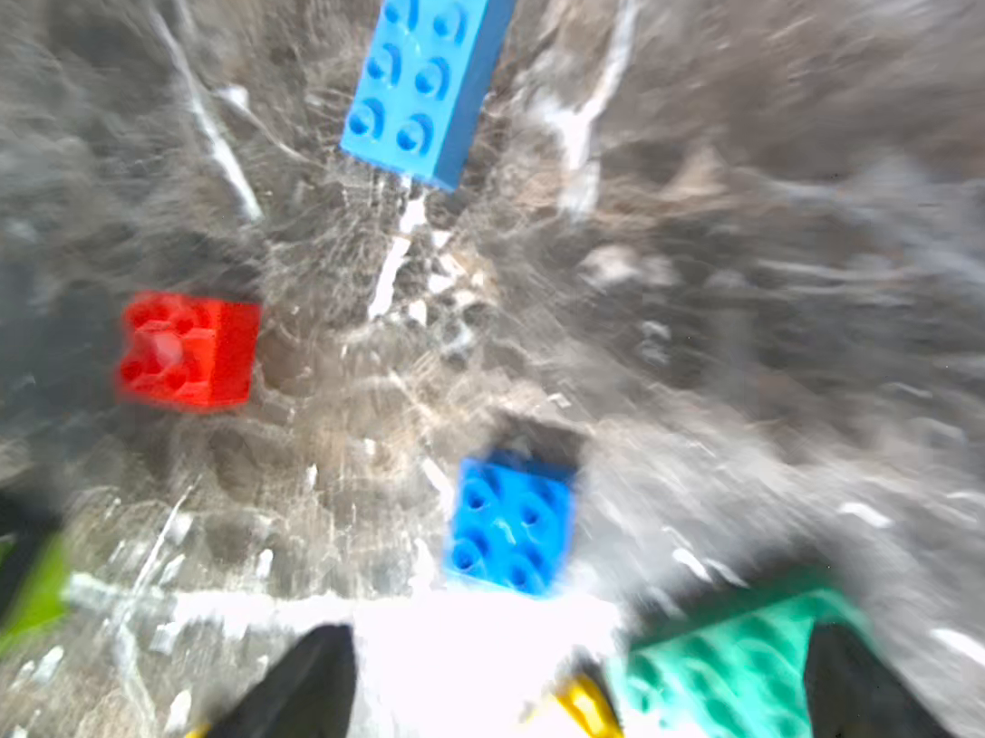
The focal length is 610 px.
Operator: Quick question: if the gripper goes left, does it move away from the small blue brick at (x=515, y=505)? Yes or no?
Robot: no
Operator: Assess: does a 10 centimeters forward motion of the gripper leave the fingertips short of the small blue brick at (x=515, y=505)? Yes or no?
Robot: no
